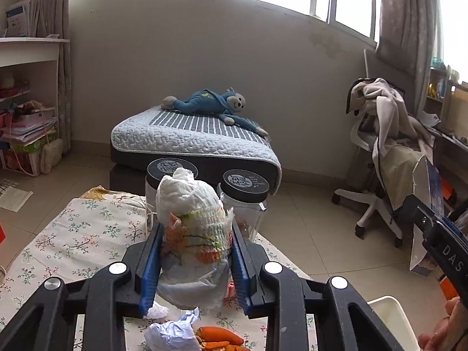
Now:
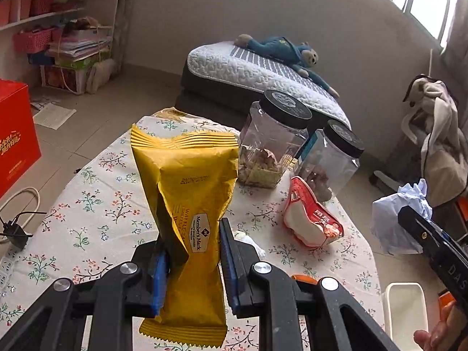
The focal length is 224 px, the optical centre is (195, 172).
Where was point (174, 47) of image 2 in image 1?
[114, 119]
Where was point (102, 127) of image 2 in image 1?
[55, 207]
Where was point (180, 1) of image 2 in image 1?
[112, 73]
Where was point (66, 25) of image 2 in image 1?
[15, 110]
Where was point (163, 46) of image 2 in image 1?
[104, 120]
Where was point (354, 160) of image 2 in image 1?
[260, 205]
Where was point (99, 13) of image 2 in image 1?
[44, 94]
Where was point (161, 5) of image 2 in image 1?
[96, 79]
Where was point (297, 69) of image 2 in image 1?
[223, 118]
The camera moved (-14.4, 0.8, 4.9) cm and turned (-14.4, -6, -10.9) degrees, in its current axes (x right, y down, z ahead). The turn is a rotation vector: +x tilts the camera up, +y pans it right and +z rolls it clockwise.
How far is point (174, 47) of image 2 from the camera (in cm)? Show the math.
Same point in image 1: (114, 119)
Lens distortion: too large to triangulate
Depth by eye ≈ 111.9 cm
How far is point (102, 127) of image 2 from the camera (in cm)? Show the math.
Same point in image 1: (55, 207)
Lens distortion: too large to triangulate
Depth by eye ≈ 86.6 cm
